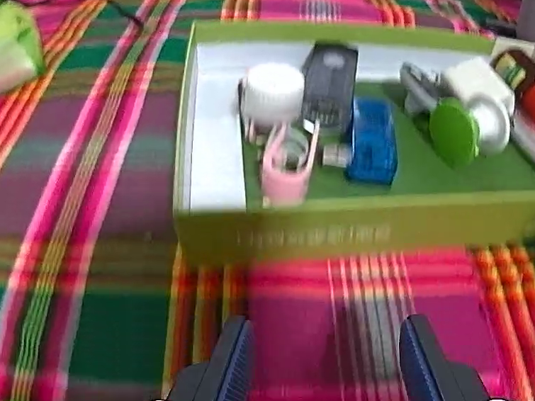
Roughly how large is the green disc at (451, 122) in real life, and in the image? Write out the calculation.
Physical size ≈ 3.6 cm
Opposite edges: (444, 98), (464, 165)
Size in pixels = √((464 − 444)² + (165 − 98)²) = 70 px
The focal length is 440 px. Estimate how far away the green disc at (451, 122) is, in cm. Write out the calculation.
Depth = focal length × physical size / size in pixels = 440 × 3.6 / 70 = 22.6 cm
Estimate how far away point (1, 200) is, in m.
0.174
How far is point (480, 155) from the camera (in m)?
0.233
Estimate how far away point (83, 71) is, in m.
0.247
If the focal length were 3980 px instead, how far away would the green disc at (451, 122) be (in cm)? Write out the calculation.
Depth = focal length × physical size / size in pixels = 3980 × 3.6 / 70 = 204.7 cm
